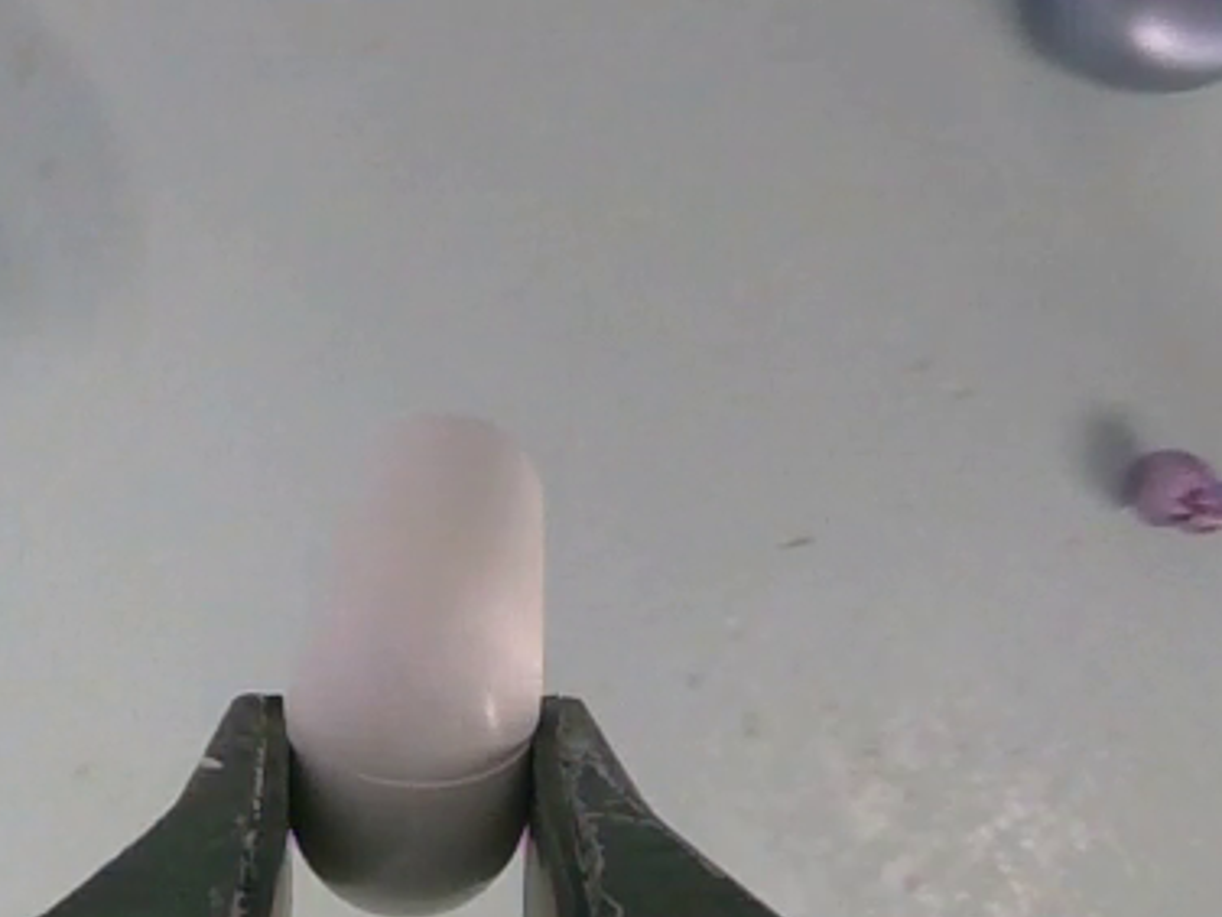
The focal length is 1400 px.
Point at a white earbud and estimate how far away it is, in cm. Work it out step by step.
Pixel: (411, 704)
Edges: (307, 648), (541, 683)
Size in pixels = √((541 − 307)² + (683 − 648)²) = 237 px
Physical size ≈ 2.2 cm
Distance from the camera = focal length × physical size ÷ size in pixels = 1400 × 2.2 ÷ 237 = 13.0 cm
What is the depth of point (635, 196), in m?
0.255
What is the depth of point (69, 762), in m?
0.213
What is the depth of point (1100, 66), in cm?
29.8
